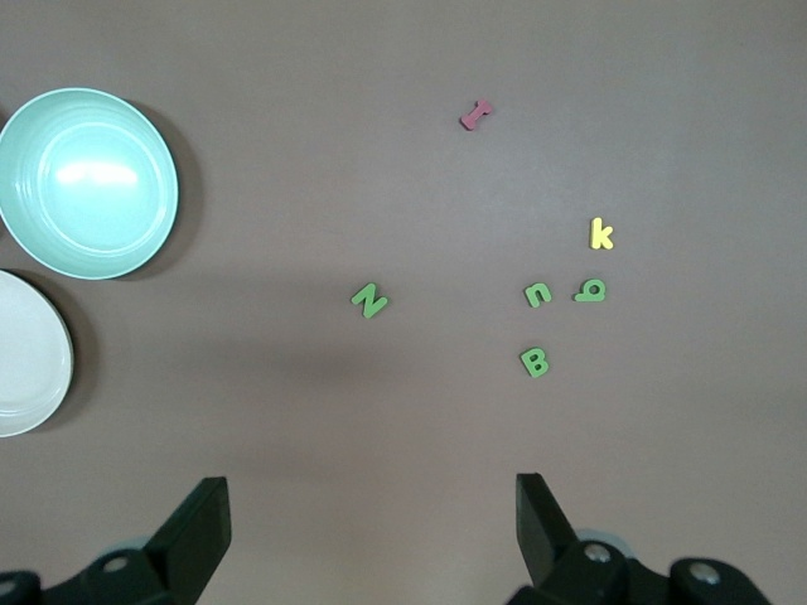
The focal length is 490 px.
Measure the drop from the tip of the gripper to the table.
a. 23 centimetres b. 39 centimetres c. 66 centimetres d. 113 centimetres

b. 39 centimetres

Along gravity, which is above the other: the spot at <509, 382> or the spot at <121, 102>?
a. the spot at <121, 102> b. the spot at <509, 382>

a. the spot at <121, 102>

